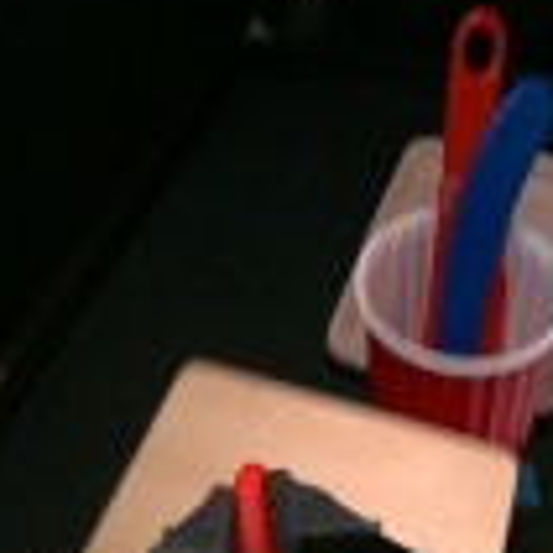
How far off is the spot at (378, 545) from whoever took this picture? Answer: Approximately 10.9 centimetres
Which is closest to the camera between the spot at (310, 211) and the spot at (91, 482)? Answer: The spot at (91, 482)
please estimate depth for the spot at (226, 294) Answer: Approximately 57.7 centimetres
